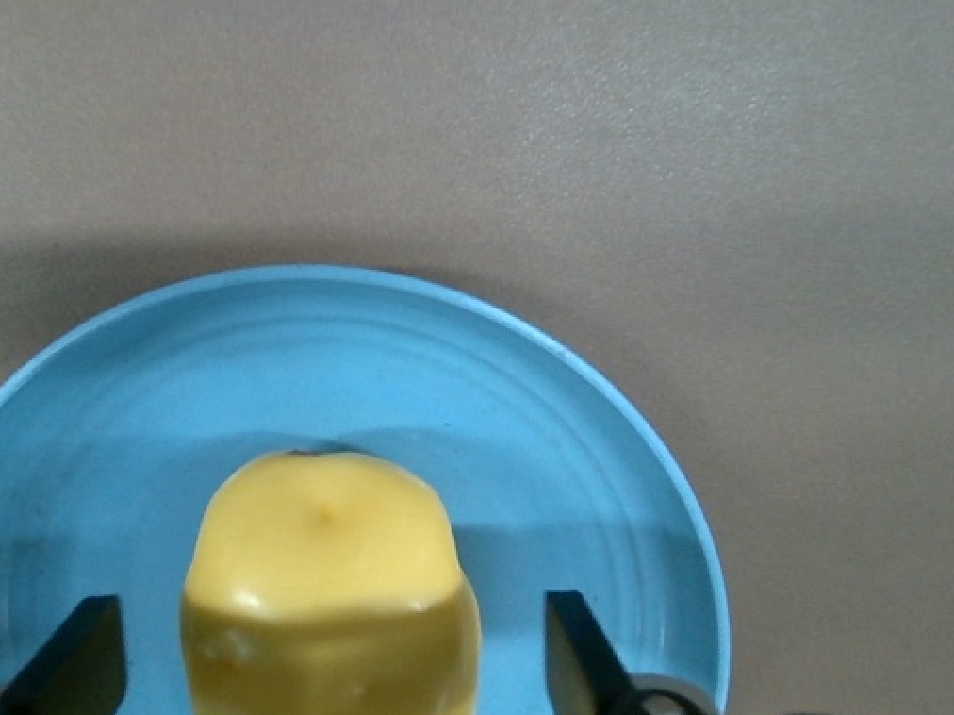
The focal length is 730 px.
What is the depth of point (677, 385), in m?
0.179
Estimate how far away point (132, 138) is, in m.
0.170
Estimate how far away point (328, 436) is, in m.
0.175
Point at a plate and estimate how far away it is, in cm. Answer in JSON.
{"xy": [70, 495], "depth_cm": 17.7}
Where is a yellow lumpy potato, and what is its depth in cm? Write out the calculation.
Position in the image: (330, 617)
Endpoints: (181, 625), (477, 625)
Size in pixels = 477 − 181 = 296 px
Real size ≈ 6.3 cm
Depth = focal length × real size ÷ size in pixels = 730 × 6.3 ÷ 296 = 15.5 cm
